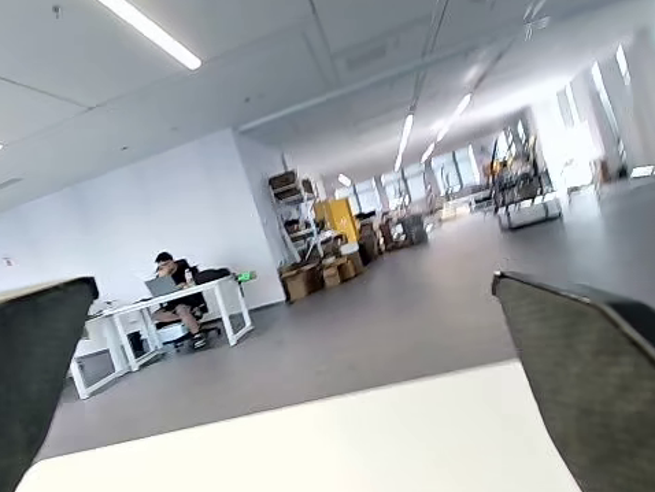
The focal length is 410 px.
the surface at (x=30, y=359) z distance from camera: 0.072 metres.
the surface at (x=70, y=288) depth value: 0.085 metres.
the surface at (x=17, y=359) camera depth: 0.068 metres.
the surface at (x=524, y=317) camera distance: 0.083 metres.
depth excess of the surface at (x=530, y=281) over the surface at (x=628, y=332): 0.026 metres.
